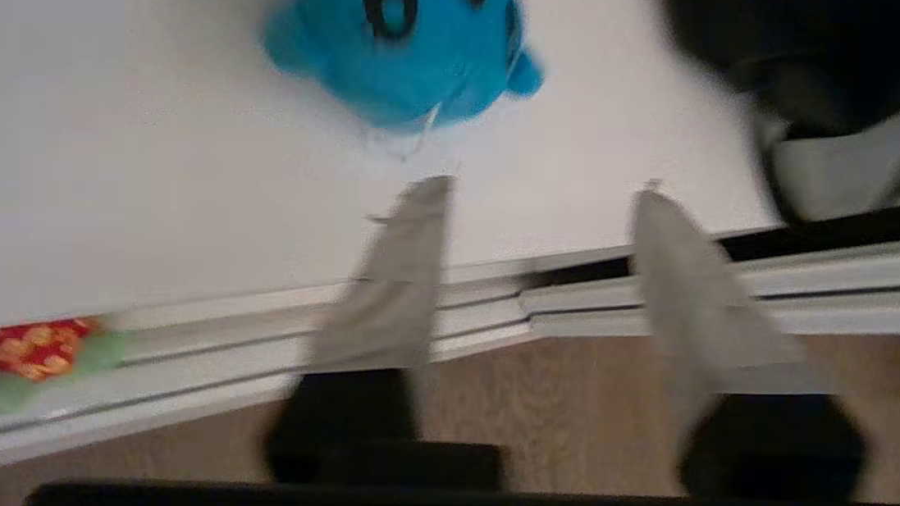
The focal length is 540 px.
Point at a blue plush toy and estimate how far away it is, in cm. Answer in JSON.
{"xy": [399, 23], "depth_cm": 20.7}
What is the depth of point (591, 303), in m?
0.711
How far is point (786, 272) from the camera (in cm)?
47.6
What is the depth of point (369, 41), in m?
0.206
